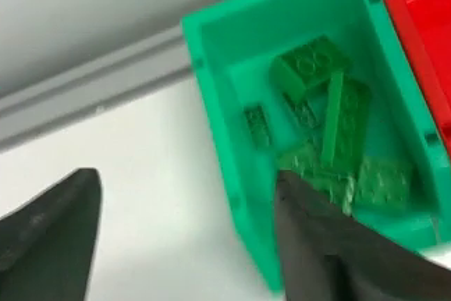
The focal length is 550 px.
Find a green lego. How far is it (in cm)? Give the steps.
Pixel: (302, 70)
Opposite edges: (277, 86), (336, 47)
Apparent size = sqrt((336 - 277)^2 + (86 - 47)^2) = 71 px
True size: about 4.9 cm
Depth = focal length * true size / apparent size = 550 * 4.9 / 71 = 38.0 cm
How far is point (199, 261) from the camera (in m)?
0.384
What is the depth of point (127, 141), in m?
0.427
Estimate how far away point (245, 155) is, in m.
0.345
